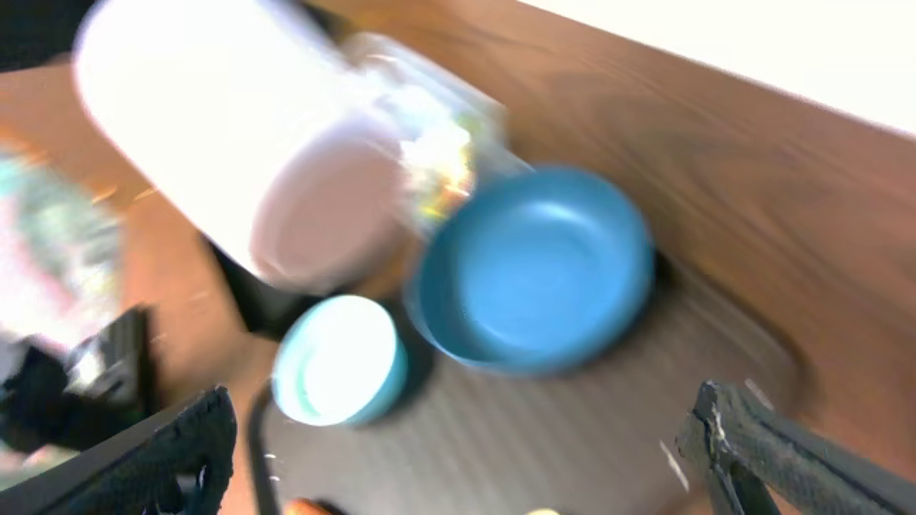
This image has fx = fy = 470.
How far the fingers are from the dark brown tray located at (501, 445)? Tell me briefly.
I estimate 11.4 inches.

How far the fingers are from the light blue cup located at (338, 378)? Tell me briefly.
I estimate 14.9 inches.

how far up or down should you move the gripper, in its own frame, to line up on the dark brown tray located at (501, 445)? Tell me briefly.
Move 8.4 inches down.

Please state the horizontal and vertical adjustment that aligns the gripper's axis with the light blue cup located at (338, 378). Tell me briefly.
It's 4.4 inches left and 8.7 inches down.

